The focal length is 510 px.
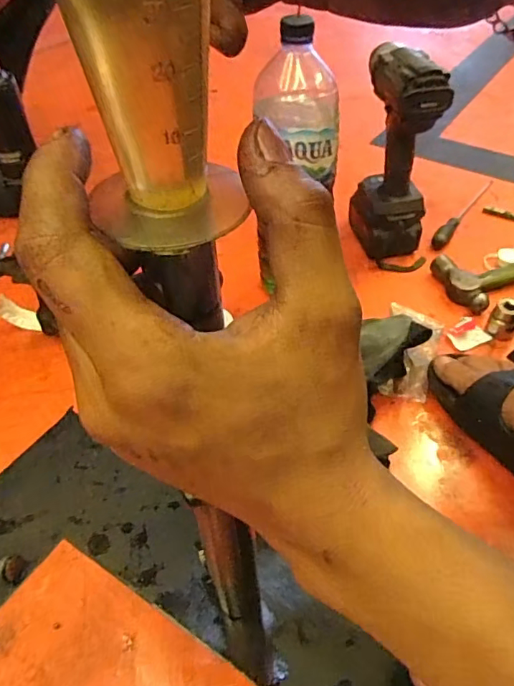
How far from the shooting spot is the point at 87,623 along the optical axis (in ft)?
1.393

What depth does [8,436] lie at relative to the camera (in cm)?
55.4

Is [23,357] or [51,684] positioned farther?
[23,357]

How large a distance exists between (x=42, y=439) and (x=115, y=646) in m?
0.223

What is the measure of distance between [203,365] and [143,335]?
1.8 centimetres

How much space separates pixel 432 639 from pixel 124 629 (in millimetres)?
344

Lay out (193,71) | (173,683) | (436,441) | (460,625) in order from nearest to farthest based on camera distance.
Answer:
(193,71) → (460,625) → (173,683) → (436,441)

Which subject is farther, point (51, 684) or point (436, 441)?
point (436, 441)

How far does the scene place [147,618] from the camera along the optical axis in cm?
42.3

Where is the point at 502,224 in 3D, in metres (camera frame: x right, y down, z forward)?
(0.385, -0.186, 0.786)

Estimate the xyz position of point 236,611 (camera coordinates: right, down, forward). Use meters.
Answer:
(-0.016, 0.221, 0.424)

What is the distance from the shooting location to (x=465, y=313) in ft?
2.116

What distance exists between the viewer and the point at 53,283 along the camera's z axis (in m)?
0.131

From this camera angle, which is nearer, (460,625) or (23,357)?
(460,625)

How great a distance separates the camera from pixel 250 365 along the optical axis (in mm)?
144

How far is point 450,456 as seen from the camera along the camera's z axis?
1.668ft

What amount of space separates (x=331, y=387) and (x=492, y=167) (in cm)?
89.6

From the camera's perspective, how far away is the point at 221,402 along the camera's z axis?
142mm

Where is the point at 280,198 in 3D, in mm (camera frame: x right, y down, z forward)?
(7, -40, 144)

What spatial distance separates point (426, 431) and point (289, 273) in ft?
1.439

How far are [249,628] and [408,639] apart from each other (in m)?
0.299

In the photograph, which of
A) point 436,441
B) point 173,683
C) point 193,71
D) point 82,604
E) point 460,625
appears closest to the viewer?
point 193,71

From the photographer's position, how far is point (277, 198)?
0.144 metres
